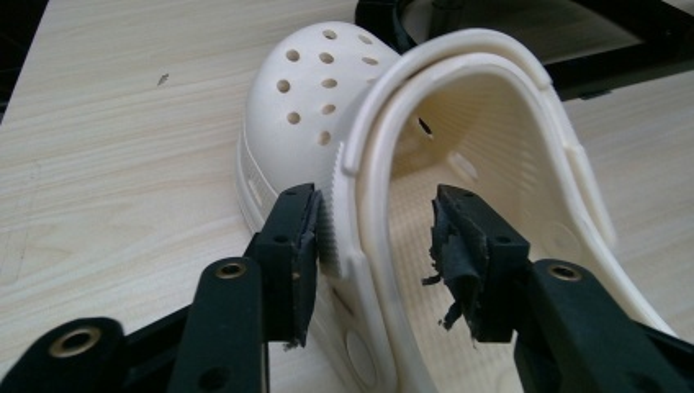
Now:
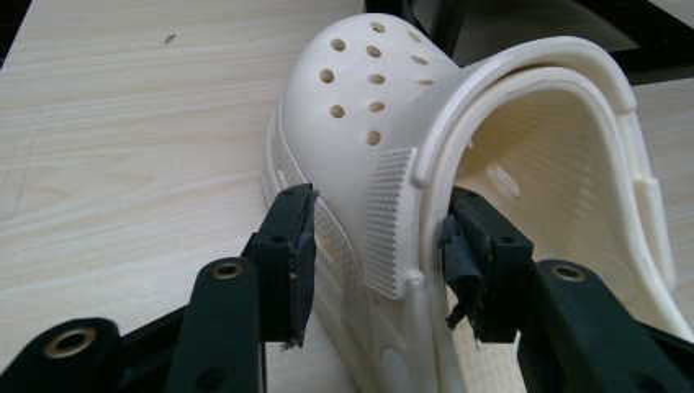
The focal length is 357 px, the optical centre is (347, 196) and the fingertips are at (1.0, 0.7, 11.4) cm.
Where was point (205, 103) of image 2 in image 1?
[202, 143]
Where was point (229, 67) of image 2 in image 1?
[224, 103]
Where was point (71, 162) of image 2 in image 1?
[71, 217]
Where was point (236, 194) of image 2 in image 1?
[238, 237]
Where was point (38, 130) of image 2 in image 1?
[38, 186]
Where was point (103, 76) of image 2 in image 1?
[100, 123]
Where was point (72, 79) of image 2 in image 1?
[70, 129]
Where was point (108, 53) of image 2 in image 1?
[104, 99]
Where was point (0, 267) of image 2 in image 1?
[5, 336]
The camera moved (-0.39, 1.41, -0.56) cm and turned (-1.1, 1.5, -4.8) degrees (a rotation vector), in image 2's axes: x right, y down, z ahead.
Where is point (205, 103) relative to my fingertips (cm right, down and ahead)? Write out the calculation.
In image 1: (202, 143)
Lens distortion: small
Corrected for the turn = (202, 143) rotated by (1.1, -1.5, 4.8) degrees = (196, 123)
Disparity in y = 123 - 103 = 20 px
Pixels from centre = 123 - 196 = -73 px
Depth = (focal length * move down - pixels from centre * move ahead) / disparity = (357 * 1.41 - (-73) * (-0.56)) / 20 = (503.37 - 40.88) / 20 = 462.49 / 20 = 23.1 cm
Right of the camera = (x - centre x) * depth / focal length = (205 - 347) * 23.1 / 357 = -9.2 cm
Down from the camera = (y - centre y) * depth / focal length = (103 - 196) * 23.1 / 357 = -6.0 cm
From the fingertips = (right, down, depth) - fingertips = (-9.2, -6.0, 23.1) - (1.0, 0.7, 11.4) = (-10.2, -6.7, 11.7) cm
Would the fingertips close on that exact spot? no
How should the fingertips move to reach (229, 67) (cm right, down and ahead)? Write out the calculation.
In image 1: (224, 103)
Lens distortion: small
Corrected for the turn = (224, 103) rotated by (1.1, -1.5, 4.8) degrees = (221, 84)
Disparity in y = 84 - 67 = 17 px
Pixels from centre = 84 - 196 = -112 px
Depth = (focal length * move down - pixels from centre * move ahead) / disparity = (357 * 1.41 - (-112) * (-0.56)) / 17 = (503.37 - 62.72) / 17 = 440.65 / 17 = 25.9 cm
Right of the camera = (x - centre x) * depth / focal length = (229 - 347) * 25.9 / 357 = -8.6 cm
Down from the camera = (y - centre y) * depth / focal length = (67 - 196) * 25.9 / 357 = -9.4 cm
From the fingertips = (right, down, depth) - fingertips = (-8.6, -9.4, 25.9) - (1.0, 0.7, 11.4) = (-9.6, -10.1, 14.5) cm
Would the fingertips close on that exact spot? no
